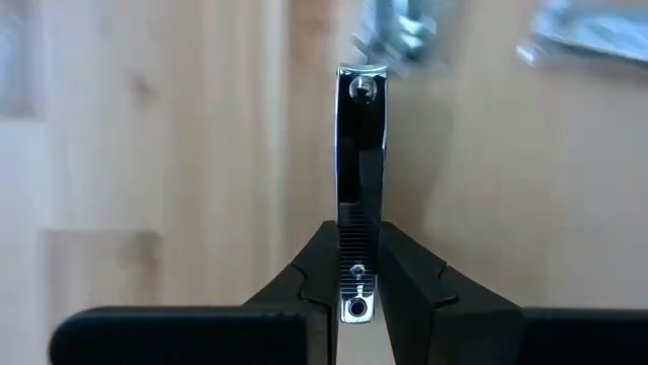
Looking at this photo, what's the depth of the point at (355, 347)? Measure in cm. -> 9.9
the camera and the point at (390, 315) less than 4 centimeters apart? Reply YES or NO. -> NO
How far away from the viewer does the point at (341, 238) sit? Measure in cm. -> 9.2
depth from camera for the point at (388, 236)
Measure in cm. -> 9.1
How far does the point at (593, 104) lie from the point of view of this shot? Measure in cm. -> 8.6
Range to the point at (153, 50)? Measure in cm. -> 9.4
How far is the point at (349, 141) from where the picture was taken? Measure in cm. -> 8.5
